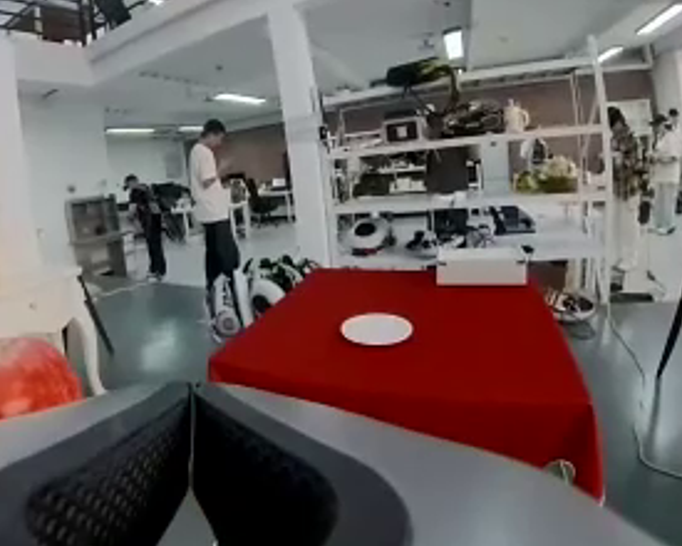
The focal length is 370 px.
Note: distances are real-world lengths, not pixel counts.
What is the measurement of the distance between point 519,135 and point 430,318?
1.989m

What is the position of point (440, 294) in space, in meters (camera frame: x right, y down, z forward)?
(0.270, 0.059, 1.080)

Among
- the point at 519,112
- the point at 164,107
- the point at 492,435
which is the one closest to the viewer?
the point at 492,435

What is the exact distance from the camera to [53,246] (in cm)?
397.2

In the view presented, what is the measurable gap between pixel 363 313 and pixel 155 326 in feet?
7.794

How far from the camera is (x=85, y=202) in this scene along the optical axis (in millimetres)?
4316

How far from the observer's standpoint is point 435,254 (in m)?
2.765

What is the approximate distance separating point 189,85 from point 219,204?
9.409 feet

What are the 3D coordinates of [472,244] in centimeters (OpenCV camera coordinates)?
(96.7, -19.1, 287.7)

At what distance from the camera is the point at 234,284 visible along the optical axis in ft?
8.274

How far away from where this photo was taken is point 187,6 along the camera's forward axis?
2.533m

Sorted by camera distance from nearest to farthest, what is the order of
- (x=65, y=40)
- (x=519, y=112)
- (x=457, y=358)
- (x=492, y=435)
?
(x=492, y=435) < (x=457, y=358) < (x=519, y=112) < (x=65, y=40)

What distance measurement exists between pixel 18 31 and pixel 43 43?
584 mm

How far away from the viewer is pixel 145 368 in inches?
86.52

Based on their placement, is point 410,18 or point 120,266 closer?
point 410,18

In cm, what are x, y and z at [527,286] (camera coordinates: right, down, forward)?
(50.9, 4.6, 106.7)

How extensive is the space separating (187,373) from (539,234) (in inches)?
109.49

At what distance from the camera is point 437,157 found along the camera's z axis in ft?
10.187

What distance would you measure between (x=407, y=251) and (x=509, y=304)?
2.019 m

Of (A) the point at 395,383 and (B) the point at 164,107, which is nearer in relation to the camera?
(A) the point at 395,383

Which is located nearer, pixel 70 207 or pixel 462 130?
pixel 462 130

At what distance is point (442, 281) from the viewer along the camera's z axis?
3.728 feet

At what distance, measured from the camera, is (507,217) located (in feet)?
12.176
